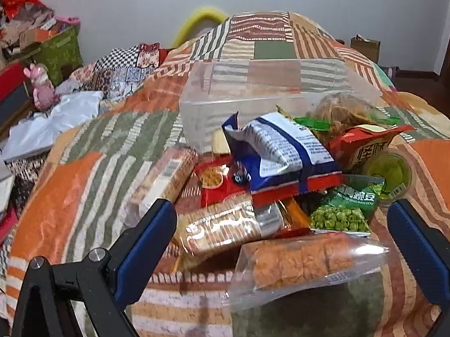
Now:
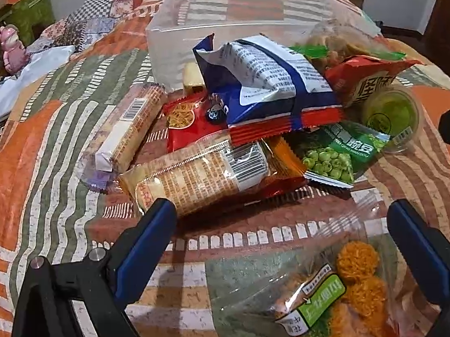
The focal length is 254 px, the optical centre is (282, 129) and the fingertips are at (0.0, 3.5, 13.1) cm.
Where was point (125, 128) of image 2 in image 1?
[164, 184]
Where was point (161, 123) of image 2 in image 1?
[194, 180]
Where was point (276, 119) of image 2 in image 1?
[287, 186]
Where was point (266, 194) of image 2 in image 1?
[281, 240]
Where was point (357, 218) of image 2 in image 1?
[355, 260]
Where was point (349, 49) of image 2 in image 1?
[352, 117]
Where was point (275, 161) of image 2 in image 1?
[288, 216]
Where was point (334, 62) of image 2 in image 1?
[338, 131]
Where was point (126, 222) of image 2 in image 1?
[172, 260]
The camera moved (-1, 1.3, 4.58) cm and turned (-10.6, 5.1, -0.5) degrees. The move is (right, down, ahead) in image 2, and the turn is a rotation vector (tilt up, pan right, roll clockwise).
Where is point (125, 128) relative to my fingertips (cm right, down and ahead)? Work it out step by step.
In image 1: (164, 184)
Lens distortion: too large to triangulate
Estimated depth ≈ 17.9 cm
Right of the camera ≈ -12.9 cm
Down from the camera ≈ -0.1 cm
Offset = (right, down, depth) - fingertips = (-12.9, -0.1, 17.9) - (0.0, 3.5, 13.1) = (-12.9, -3.6, 4.8) cm
Between the fingers? no
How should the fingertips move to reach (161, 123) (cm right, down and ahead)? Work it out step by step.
In image 1: (194, 180)
Lens distortion: too large to triangulate
Estimated depth ≈ 21.3 cm
Right of the camera ≈ -11.1 cm
Down from the camera ≈ -0.6 cm
Offset = (right, down, depth) - fingertips = (-11.1, -0.6, 21.3) - (0.0, 3.5, 13.1) = (-11.1, -4.1, 8.2) cm
Between the fingers? no
